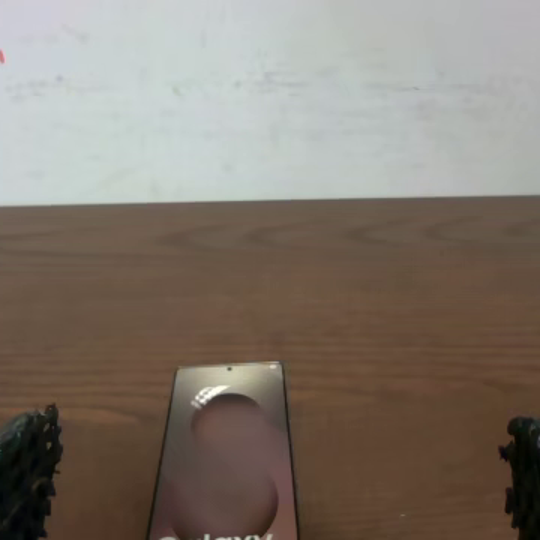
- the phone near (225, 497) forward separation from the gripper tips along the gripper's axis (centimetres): 11.6
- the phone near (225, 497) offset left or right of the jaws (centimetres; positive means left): +3.8
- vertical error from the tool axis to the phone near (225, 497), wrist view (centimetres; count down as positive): +15.9
